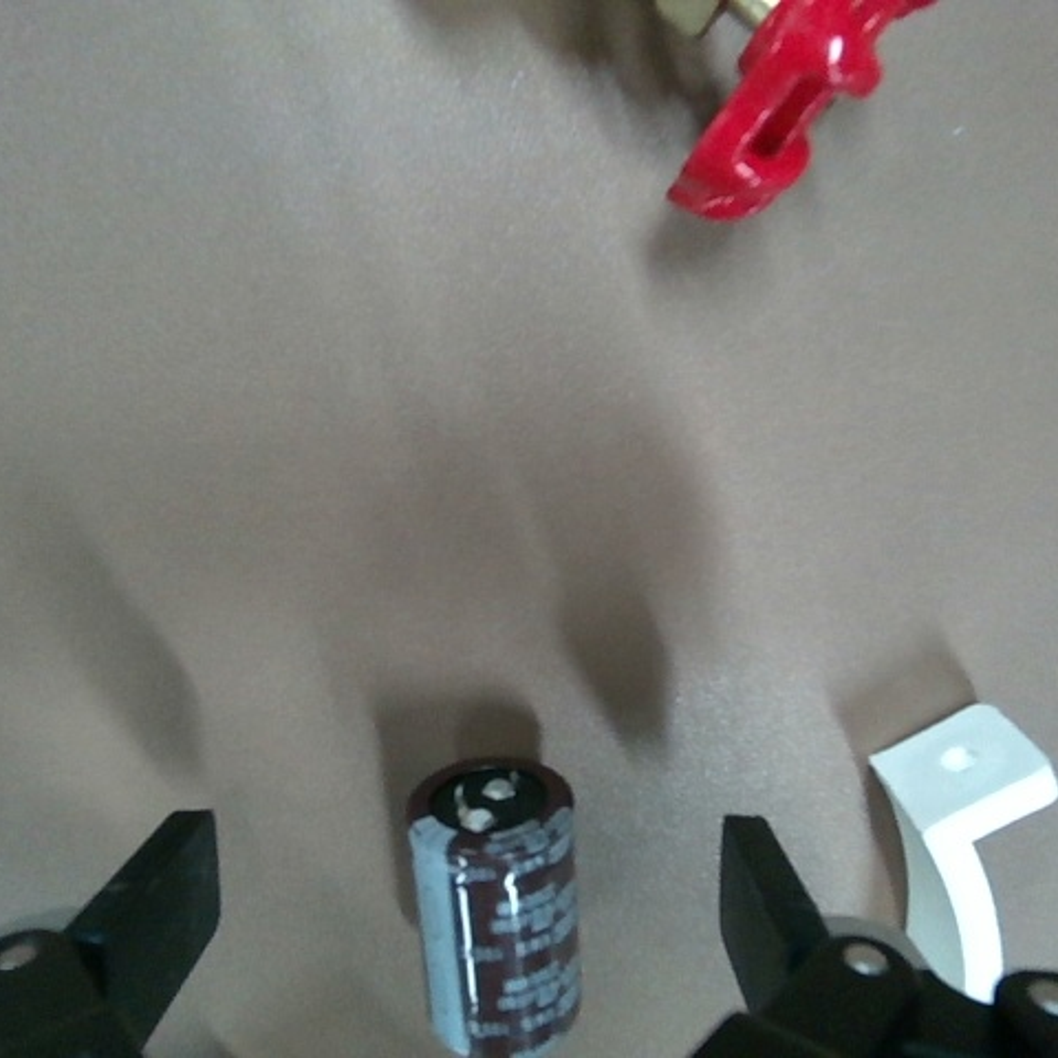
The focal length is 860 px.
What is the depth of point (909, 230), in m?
0.146
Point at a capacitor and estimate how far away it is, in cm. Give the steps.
Pixel: (494, 816)
Opposite edges: (419, 912), (575, 904)
Size in the image = sqrt((575 - 419)**2 + (912 - 904)**2) = 156 px
Physical size ~ 2.7 cm
Depth = focal length * physical size / size in the image = 860 * 2.7 / 156 = 14.9 cm
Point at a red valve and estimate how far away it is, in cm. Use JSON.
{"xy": [812, 49], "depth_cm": 9.8}
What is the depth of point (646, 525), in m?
0.158
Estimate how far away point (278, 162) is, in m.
0.138
